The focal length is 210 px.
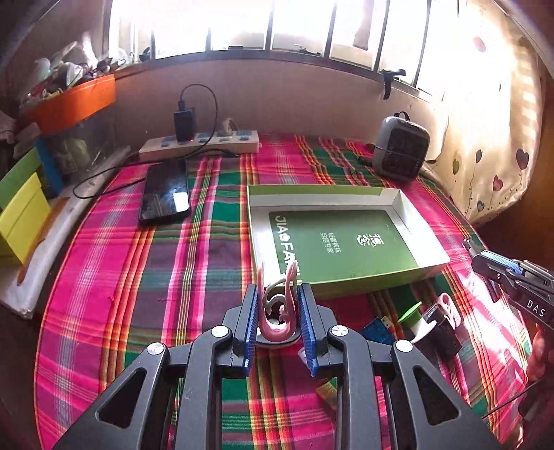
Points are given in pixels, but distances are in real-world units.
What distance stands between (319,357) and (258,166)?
346mm

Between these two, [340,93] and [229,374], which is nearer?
[229,374]

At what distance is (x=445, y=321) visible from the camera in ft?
0.530

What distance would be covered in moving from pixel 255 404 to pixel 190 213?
235 mm

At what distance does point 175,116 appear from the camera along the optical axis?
341mm

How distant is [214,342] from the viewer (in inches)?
2.76

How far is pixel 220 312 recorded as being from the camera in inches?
7.19

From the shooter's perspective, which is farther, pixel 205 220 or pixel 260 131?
pixel 260 131

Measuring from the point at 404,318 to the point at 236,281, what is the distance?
0.560ft

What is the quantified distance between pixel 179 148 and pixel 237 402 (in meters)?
0.419

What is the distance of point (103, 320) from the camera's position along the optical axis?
152mm

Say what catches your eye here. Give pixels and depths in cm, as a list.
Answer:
- green open box (381, 277): 18.6 cm
- phone (165, 196): 27.6 cm
- green printed card (341, 246): 25.1 cm

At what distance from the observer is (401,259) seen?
9.64 inches

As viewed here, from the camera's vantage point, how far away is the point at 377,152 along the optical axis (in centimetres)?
38.0

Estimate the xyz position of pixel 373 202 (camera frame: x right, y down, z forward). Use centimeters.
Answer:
(15.4, -5.2, 31.0)

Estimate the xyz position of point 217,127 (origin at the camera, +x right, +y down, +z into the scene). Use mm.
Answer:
(-137, -251, 441)

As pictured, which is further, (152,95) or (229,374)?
(152,95)

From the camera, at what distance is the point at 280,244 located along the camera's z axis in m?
0.243
